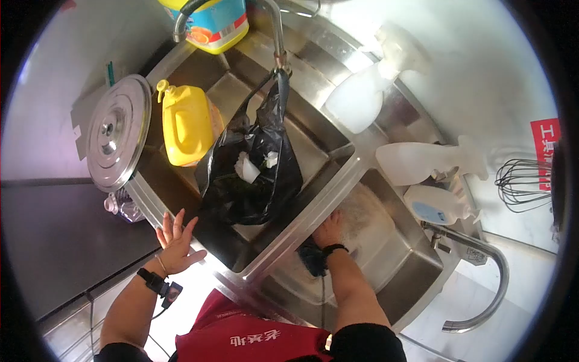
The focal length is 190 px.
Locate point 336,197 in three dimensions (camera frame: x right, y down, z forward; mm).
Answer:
(116, 28, 391)

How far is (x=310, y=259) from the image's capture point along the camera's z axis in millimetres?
590

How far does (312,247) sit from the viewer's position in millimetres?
573

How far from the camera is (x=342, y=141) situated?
0.571 meters

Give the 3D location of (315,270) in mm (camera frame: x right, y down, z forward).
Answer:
(113, 298, 589)

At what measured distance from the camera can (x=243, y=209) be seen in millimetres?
524

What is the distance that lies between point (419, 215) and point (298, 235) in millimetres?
303

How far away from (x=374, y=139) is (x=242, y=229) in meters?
0.501

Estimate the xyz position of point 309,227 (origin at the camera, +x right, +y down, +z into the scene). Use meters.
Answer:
(0.058, 0.093, 0.391)

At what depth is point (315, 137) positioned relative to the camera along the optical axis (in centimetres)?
58.3

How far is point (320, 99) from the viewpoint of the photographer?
381mm

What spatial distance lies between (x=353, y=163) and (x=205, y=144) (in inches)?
13.43

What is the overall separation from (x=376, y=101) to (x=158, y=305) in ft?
1.860

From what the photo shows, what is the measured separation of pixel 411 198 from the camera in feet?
1.206

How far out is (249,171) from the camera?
54.8 centimetres

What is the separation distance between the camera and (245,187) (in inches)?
23.01
